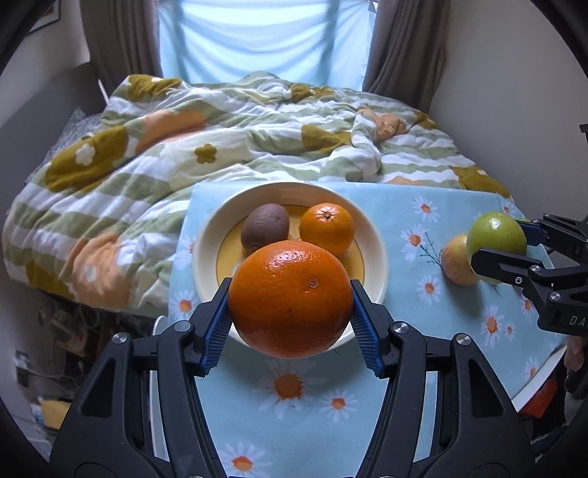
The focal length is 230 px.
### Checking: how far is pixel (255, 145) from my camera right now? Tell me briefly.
In camera coordinates, pixel (255, 145) has a depth of 65.4 cm.

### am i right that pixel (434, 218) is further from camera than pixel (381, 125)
No

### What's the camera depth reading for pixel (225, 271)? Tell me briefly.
The depth of pixel (225, 271) is 23.0 cm.

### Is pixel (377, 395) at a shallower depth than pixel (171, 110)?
Yes

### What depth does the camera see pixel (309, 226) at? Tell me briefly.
From the viewpoint of this photo, pixel (309, 226) is 22.5 cm away.

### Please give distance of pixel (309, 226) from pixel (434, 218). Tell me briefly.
As the crow flies, pixel (309, 226) to pixel (434, 218) is 22.7 cm.

